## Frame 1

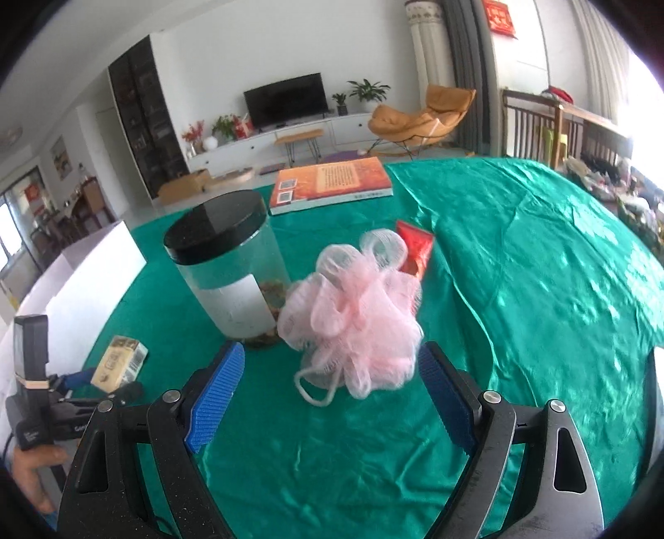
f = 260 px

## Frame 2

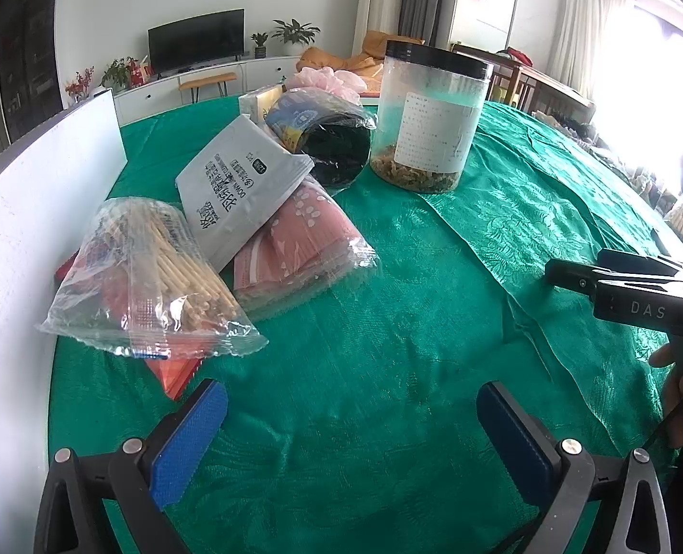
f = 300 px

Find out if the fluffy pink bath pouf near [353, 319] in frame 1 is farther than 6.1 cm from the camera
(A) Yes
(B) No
(A)

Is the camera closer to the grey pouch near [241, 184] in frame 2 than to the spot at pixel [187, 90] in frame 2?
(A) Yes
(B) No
(A)

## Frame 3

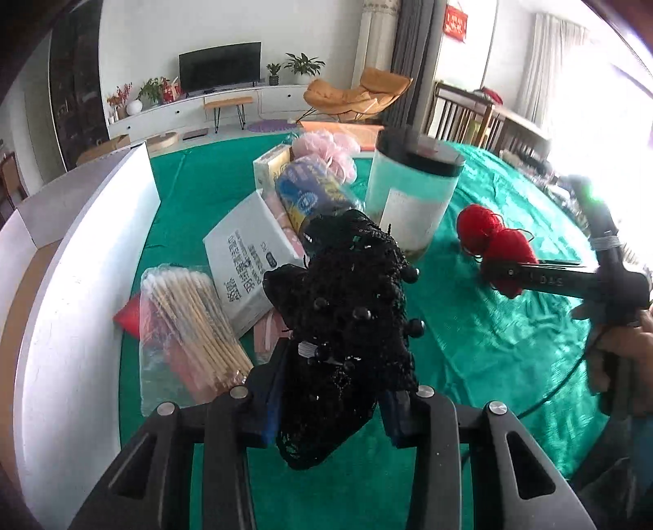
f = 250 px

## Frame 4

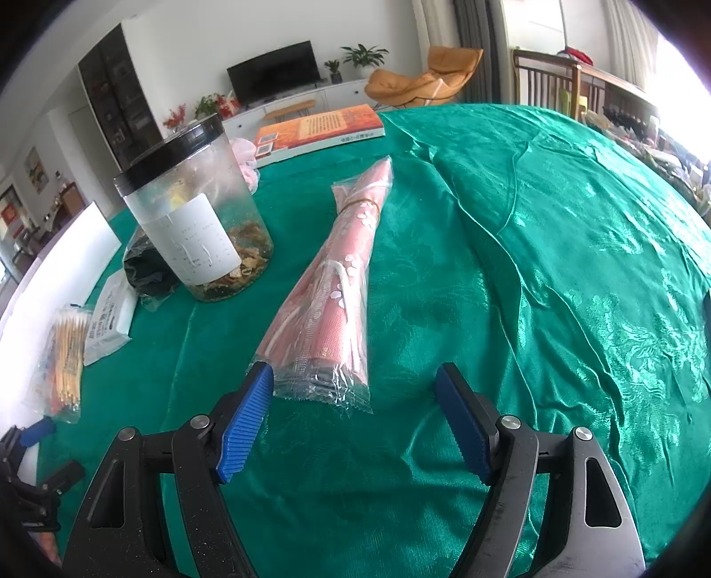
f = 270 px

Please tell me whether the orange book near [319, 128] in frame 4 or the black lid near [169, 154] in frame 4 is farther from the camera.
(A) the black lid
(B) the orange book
(B)

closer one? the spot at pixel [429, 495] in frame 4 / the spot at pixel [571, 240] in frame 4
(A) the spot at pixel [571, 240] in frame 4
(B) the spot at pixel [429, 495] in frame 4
(B)

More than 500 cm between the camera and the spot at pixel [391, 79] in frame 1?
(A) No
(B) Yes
(A)

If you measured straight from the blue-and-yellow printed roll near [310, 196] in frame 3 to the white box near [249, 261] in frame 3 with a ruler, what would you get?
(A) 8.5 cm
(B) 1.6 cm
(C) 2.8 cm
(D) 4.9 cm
(A)

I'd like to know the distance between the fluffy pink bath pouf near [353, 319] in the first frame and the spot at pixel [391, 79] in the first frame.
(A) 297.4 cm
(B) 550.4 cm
(A)

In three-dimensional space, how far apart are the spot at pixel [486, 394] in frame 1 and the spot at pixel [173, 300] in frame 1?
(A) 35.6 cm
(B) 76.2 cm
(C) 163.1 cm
(A)

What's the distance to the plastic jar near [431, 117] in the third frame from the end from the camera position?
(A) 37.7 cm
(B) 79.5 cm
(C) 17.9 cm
(C)

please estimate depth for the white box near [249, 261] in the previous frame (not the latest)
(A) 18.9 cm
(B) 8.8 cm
(A)

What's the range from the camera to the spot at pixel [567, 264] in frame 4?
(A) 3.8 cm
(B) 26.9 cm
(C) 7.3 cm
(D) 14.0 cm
(D)

